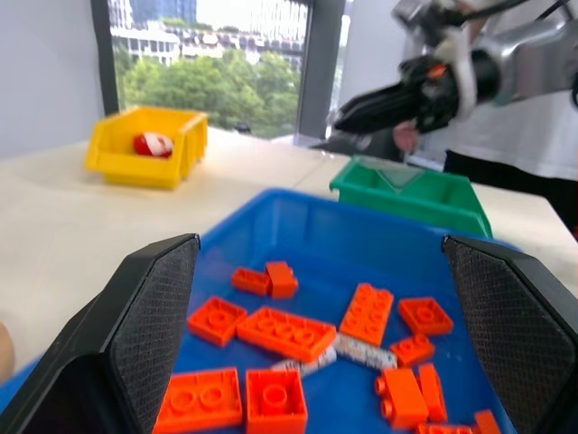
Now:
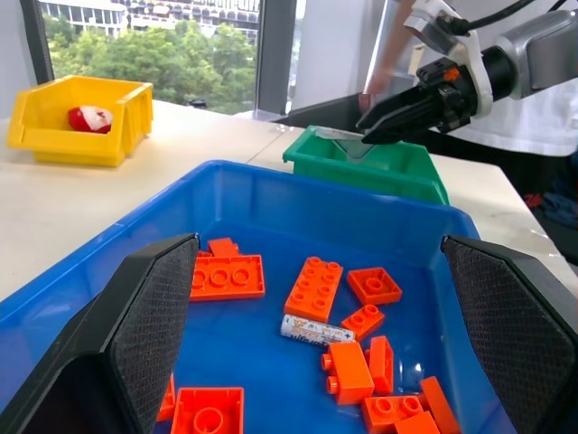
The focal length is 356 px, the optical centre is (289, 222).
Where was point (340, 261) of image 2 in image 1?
[391, 289]
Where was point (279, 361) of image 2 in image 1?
[335, 382]
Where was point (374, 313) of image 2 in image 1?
[424, 342]
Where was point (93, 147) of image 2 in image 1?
[155, 171]
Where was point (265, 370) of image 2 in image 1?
[322, 390]
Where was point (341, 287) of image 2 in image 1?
[393, 315]
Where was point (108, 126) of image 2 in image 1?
[168, 152]
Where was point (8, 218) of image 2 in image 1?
[85, 234]
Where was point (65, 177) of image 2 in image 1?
[131, 198]
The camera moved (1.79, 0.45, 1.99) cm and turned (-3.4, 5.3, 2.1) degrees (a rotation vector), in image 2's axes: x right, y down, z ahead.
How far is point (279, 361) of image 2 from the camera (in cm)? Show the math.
Same point in image 1: (335, 382)
Lens distortion: small
With the camera's turn undone = (335, 382) rotated by (3.4, -5.3, -2.1) degrees = (306, 355)
Disparity in x = 306 − 279 = 27 px
Pixels from centre = 306 − 289 = 17 px
Depth = (focal length × move right − pixels from centre × move ahead) ÷ disparity = (356 × 1.79 − 17 × 1.99) ÷ 27 = (637.24 − 33.83) ÷ 27 = 603.41 ÷ 27 = 22.3 cm
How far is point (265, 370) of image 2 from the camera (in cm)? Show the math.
Same point in image 1: (322, 390)
Lens distortion: small
With the camera's turn undone = (322, 390) rotated by (3.4, -5.3, -2.1) degrees = (294, 363)
Disparity in x = 294 − 265 = 29 px
Pixels from centre = 294 − 289 = 5 px
Depth = (focal length × move right − pixels from centre × move ahead) ÷ disparity = (356 × 1.79 − 5 × 1.99) ÷ 29 = (637.24 − 9.95) ÷ 29 = 627.29 ÷ 29 = 21.6 cm
